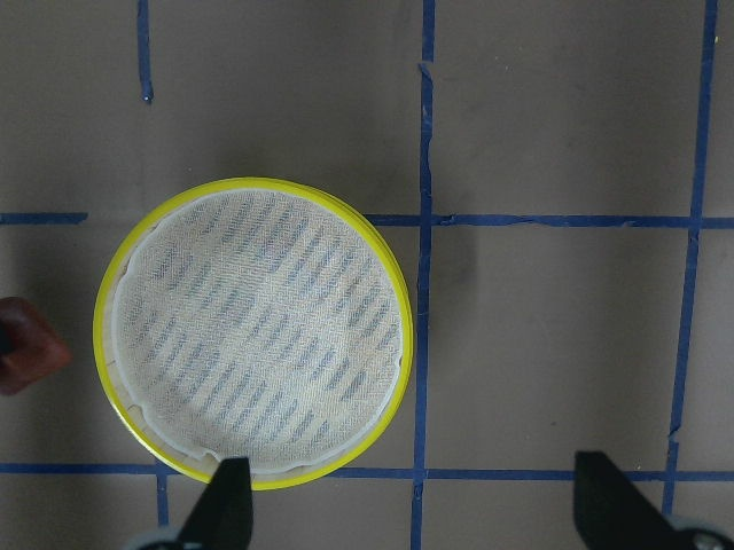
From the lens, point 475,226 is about 47 cm away.
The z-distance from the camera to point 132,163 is 46 cm.
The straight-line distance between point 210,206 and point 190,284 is 6 cm.
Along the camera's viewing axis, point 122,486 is 51 cm out.
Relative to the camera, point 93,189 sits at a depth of 47 cm.
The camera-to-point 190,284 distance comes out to 39 cm.
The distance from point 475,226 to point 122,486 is 41 cm.
